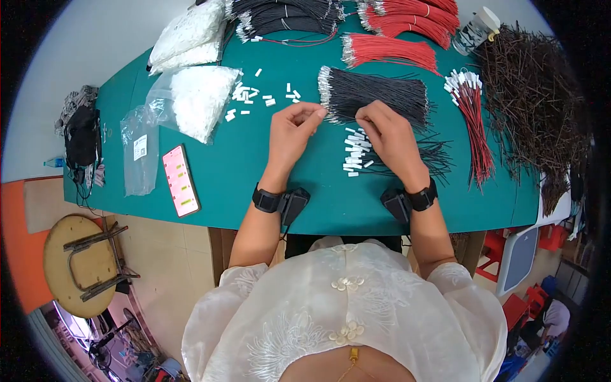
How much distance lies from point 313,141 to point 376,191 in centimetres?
15.3

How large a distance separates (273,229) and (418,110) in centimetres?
36.6

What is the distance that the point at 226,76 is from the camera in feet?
1.135

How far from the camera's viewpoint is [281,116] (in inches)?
10.94

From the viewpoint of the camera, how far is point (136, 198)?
1.334 ft

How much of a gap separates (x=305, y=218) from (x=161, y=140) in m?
0.411

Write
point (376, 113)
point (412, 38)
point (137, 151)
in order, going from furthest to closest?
1. point (137, 151)
2. point (412, 38)
3. point (376, 113)

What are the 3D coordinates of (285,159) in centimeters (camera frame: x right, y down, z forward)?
(-2.3, -5.3, 28.7)

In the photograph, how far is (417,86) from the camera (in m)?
0.298

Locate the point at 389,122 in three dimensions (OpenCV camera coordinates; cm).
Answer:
(12.1, -9.9, 23.7)

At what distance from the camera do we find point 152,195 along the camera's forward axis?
0.401m

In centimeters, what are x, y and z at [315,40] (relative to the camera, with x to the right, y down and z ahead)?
(3.1, -33.8, 33.1)

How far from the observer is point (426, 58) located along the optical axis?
0.291 meters

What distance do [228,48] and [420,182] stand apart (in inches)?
19.97

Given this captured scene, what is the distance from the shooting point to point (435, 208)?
0.270 meters

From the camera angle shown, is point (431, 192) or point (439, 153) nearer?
point (431, 192)

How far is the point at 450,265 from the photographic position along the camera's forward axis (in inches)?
9.96

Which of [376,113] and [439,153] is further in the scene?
[439,153]

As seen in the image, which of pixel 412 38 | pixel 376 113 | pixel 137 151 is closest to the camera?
pixel 376 113

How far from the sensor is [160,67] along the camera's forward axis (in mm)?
340

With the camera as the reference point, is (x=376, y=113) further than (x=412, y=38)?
No

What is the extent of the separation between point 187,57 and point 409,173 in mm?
550

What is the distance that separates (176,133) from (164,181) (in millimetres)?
121
